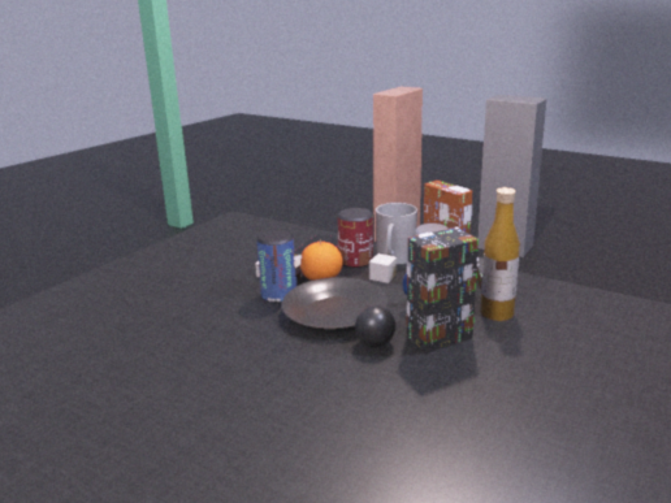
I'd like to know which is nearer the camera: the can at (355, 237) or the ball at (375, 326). The ball
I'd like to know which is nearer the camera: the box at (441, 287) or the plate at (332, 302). The box
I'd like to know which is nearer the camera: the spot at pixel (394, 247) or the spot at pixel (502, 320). The spot at pixel (502, 320)
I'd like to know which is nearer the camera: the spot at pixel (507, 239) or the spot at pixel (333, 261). The spot at pixel (507, 239)
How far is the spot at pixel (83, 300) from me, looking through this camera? About 117.1 cm
